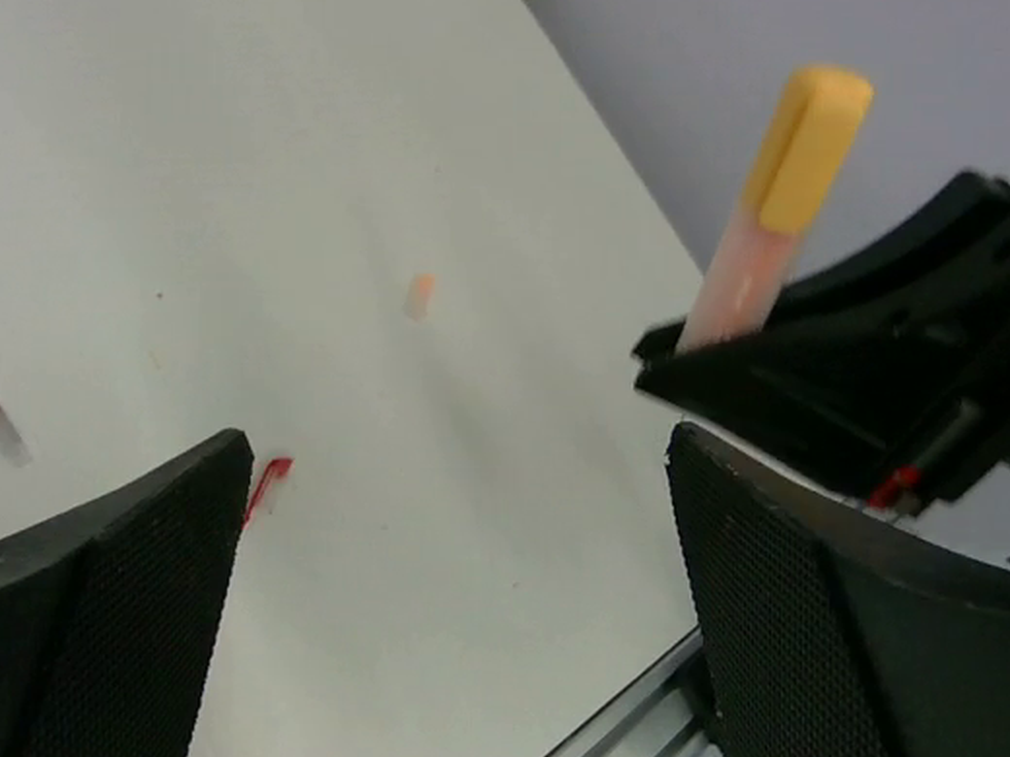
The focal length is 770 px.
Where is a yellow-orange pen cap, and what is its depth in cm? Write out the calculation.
Position in the image: (824, 105)
Edges: (770, 230), (839, 69)
Size in pixels = sqrt((839 - 770)**2 + (230 - 69)**2) = 175 px
Physical size ~ 4.6 cm
Distance = focal length * physical size / size in pixels = 770 * 4.6 / 175 = 20.2 cm
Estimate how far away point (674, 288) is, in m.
0.76
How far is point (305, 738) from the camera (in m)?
0.38
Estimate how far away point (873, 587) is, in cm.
7.4
